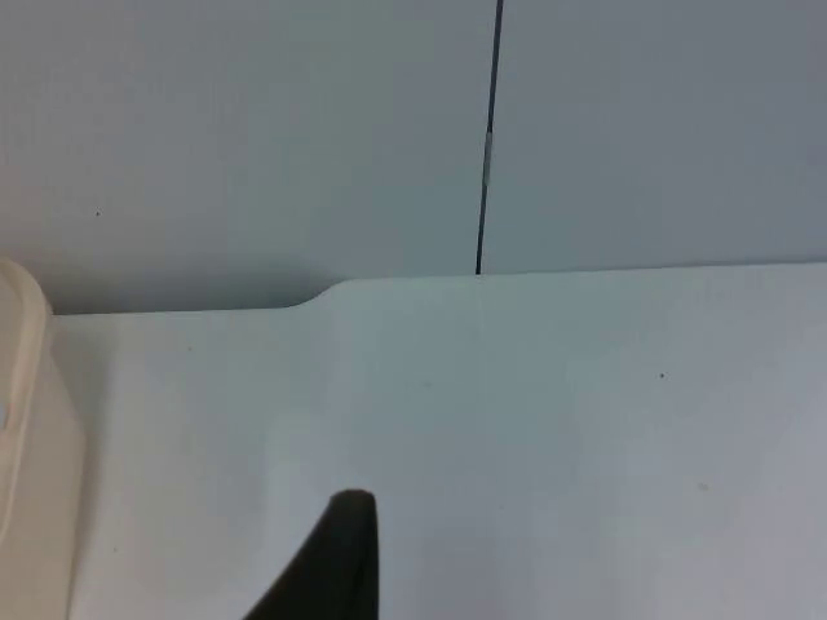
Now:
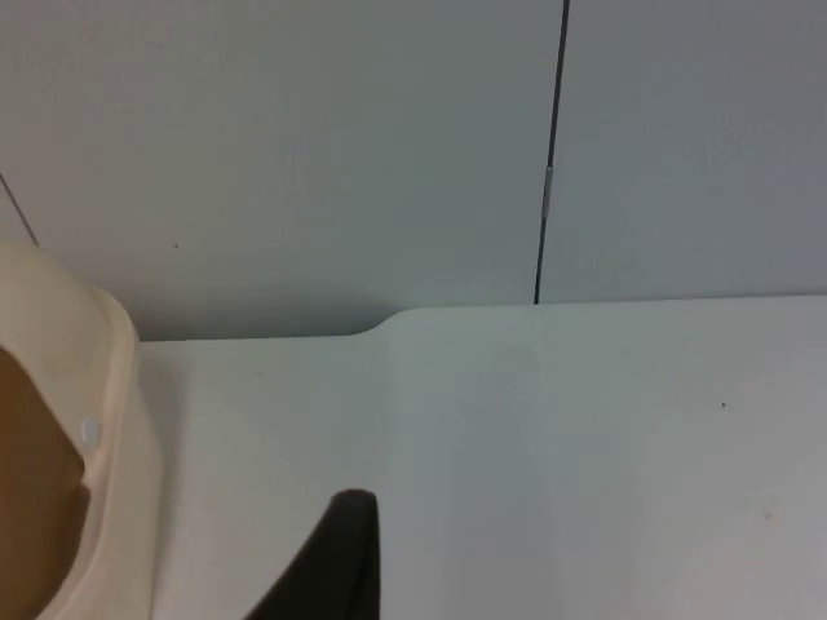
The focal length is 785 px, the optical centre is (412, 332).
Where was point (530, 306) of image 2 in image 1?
[473, 277]
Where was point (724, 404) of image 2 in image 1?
[665, 375]
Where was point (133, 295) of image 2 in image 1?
[51, 265]
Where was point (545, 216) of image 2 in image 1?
[487, 183]
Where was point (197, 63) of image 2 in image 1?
[108, 13]
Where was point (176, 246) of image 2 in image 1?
[95, 212]
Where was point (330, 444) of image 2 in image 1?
[264, 422]
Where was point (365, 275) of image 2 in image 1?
[300, 244]
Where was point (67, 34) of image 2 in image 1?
out of view
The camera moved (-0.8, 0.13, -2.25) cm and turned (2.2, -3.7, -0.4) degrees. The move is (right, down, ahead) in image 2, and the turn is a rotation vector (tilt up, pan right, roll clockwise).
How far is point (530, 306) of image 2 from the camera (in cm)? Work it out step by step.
Same point in image 1: (473, 277)
Lens distortion: small
Corrected for the turn = (473, 277) rotated by (-2.2, 3.7, 0.4) degrees = (524, 308)
Disparity in x = 524 − 530 = -6 px, too small to triangulate
Depth ≈ 67.8 cm
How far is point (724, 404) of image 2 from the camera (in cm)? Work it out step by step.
Same point in image 1: (665, 375)
Lens distortion: small
Corrected for the turn = (665, 375) rotated by (-2.2, 3.7, 0.4) degrees = (723, 409)
Disparity in y = 409 − 404 = 5 px, too small to triangulate
Depth ≈ 59.7 cm
